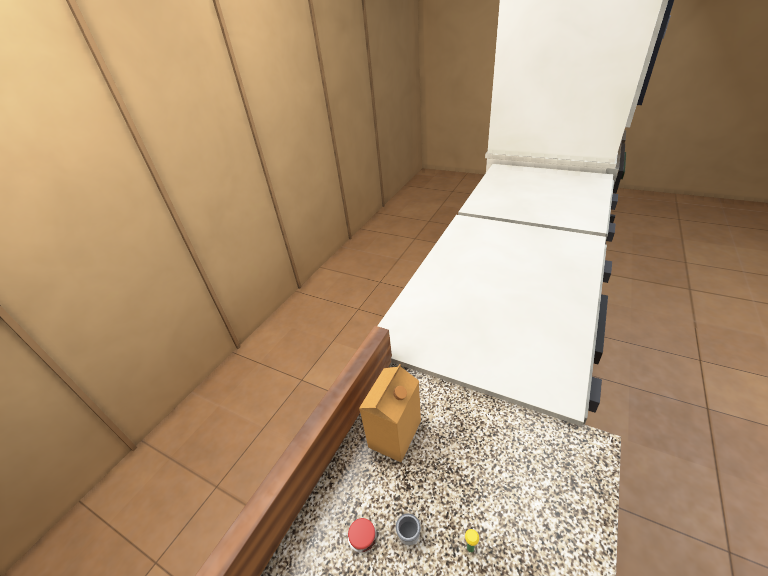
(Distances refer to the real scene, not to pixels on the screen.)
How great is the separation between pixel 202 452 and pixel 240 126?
184.4 centimetres

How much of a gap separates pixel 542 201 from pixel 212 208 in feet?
5.96

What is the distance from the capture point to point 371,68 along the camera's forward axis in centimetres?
326.2

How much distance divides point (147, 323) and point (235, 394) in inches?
25.65

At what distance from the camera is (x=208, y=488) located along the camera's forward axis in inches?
73.07

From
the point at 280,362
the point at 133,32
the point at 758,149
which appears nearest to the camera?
the point at 133,32

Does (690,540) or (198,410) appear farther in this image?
(198,410)

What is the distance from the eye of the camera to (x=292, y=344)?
2575 millimetres

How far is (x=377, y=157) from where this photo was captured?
373.4 cm

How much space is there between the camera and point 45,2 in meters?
1.36

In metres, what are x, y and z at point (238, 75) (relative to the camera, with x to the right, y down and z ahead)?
(-0.814, -1.189, 2.108)

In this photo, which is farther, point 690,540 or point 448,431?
point 690,540

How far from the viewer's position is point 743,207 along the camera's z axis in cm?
341.3

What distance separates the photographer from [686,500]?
1.63m

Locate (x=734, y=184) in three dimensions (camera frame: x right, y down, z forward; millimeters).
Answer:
(3225, -952, 3466)

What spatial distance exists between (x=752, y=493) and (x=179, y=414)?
9.370 feet

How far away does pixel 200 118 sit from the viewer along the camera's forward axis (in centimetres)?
198.4

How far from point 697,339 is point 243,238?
289.2 cm

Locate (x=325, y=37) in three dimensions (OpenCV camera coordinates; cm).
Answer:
(-41.8, -178.9, 269.1)

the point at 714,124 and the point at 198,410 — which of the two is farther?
the point at 714,124

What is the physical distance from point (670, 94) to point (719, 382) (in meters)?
2.62

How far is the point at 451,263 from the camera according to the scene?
157.6 cm

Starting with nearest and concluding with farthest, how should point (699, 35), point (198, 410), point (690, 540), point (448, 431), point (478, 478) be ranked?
point (478, 478)
point (448, 431)
point (690, 540)
point (198, 410)
point (699, 35)
